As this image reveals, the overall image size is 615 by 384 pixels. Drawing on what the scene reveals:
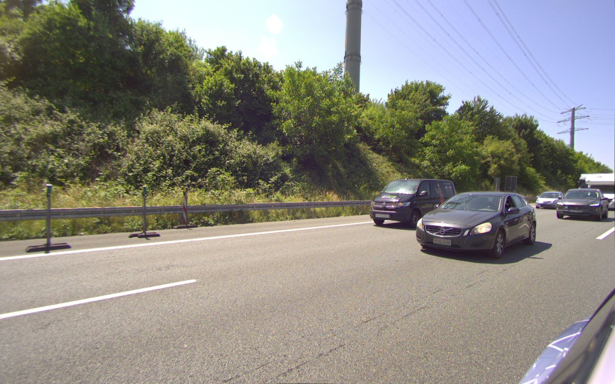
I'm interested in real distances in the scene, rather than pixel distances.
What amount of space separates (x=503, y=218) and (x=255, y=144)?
1532cm

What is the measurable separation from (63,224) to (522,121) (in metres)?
86.3

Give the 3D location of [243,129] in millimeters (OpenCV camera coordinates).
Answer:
(-4351, -4113, 23226)

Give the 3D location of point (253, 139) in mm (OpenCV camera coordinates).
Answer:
(-3649, -3457, 23335)

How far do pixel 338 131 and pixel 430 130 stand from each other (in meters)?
19.2

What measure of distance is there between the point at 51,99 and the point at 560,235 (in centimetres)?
2342

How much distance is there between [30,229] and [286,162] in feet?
44.5

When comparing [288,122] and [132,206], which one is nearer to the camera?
[132,206]

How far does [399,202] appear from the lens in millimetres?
12262

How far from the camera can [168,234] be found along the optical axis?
394 inches

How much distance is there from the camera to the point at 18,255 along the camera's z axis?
673 cm

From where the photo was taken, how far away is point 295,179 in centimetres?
2085

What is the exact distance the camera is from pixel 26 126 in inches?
511

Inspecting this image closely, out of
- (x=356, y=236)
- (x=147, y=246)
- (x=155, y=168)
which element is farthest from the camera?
(x=155, y=168)

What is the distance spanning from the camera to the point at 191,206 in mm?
12510

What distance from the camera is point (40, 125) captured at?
48.8 ft

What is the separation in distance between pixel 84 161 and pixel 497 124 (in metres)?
57.2

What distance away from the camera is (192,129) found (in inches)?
714

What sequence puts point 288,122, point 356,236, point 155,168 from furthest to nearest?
point 288,122
point 155,168
point 356,236

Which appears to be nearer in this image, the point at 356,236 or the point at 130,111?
the point at 356,236

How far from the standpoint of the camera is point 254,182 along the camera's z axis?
18.1 metres

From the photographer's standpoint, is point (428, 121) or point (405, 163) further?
point (428, 121)

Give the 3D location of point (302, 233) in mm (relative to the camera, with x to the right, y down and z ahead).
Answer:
(-41, 1426, 10369)
